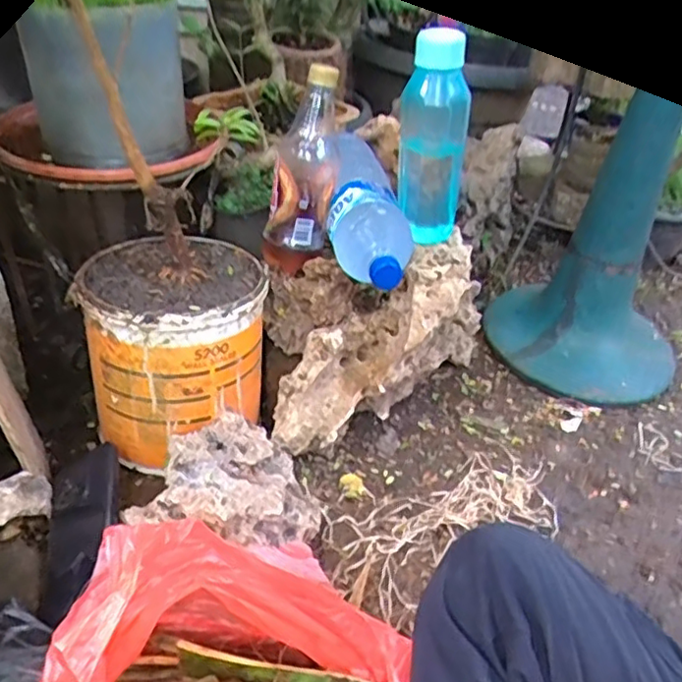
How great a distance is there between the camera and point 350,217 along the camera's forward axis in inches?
26.72

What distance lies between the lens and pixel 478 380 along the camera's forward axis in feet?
3.042

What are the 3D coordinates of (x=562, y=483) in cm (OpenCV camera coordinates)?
(26.4, 17.0, 75.5)

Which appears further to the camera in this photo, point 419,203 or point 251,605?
point 419,203

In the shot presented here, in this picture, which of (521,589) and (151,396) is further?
(151,396)

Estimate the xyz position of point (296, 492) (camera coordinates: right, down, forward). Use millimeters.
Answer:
(-44, 148, 618)

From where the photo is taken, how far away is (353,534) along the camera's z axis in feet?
2.154

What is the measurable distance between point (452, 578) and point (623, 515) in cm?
39.5

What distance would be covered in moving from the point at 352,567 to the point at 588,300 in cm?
54.5

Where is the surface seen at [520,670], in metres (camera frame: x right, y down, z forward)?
(0.114, 0.209, 0.402)

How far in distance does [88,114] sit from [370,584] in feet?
1.749

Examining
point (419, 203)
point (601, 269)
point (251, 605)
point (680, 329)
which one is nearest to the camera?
point (251, 605)

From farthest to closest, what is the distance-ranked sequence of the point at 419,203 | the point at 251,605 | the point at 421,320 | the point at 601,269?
the point at 601,269
the point at 419,203
the point at 421,320
the point at 251,605

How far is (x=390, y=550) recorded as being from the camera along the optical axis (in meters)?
0.650

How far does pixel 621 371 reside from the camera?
906 mm

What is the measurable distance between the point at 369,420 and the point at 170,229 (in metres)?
0.364

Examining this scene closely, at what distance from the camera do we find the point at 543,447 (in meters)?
0.804

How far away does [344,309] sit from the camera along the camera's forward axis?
72.2 centimetres

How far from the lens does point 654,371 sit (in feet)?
3.176

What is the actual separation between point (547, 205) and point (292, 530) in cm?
98.4

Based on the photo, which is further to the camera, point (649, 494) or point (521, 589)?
point (649, 494)

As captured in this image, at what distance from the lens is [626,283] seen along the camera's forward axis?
0.928 metres

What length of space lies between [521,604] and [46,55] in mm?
621
